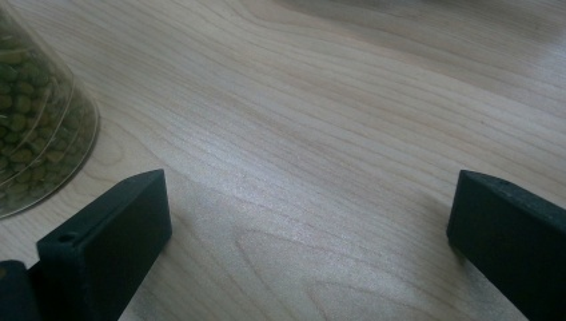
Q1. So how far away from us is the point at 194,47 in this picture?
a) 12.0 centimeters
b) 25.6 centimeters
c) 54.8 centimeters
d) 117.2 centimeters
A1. a

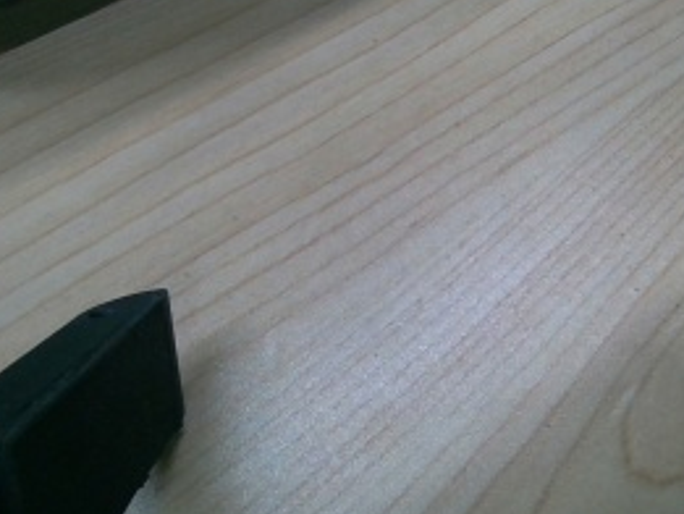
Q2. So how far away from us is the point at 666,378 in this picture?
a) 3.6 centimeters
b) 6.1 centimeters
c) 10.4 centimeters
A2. c

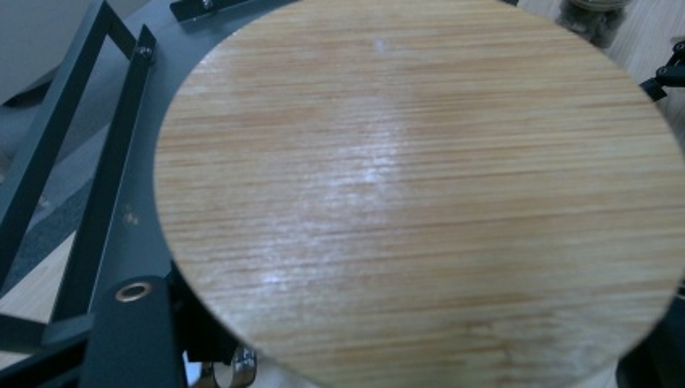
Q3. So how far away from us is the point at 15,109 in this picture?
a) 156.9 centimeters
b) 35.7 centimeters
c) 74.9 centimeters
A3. a

